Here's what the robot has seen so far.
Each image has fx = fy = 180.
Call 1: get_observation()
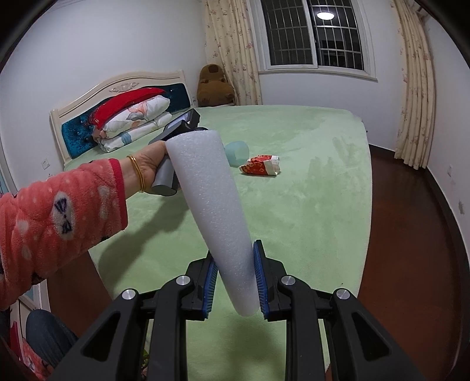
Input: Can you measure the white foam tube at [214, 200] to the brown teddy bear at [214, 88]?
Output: 256 cm.
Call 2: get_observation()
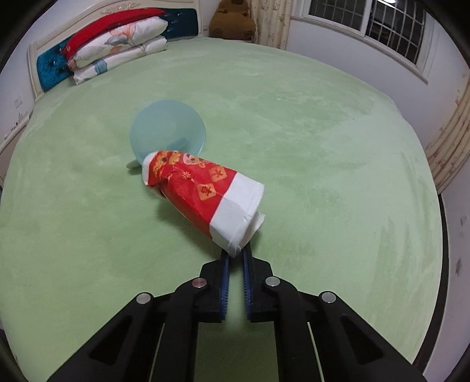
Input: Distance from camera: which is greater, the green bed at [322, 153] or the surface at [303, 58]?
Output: The surface at [303, 58].
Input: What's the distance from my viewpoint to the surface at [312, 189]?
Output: 16 cm.
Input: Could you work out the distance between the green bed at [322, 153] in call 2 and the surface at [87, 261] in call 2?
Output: 27 cm.
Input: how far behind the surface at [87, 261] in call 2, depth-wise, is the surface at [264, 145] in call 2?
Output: 9 cm.
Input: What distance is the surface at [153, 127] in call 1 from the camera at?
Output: 129 cm.
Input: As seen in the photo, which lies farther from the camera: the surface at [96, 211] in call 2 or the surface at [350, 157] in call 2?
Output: The surface at [350, 157] in call 2.
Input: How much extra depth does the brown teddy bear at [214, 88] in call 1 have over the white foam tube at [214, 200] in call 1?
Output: 200 cm.
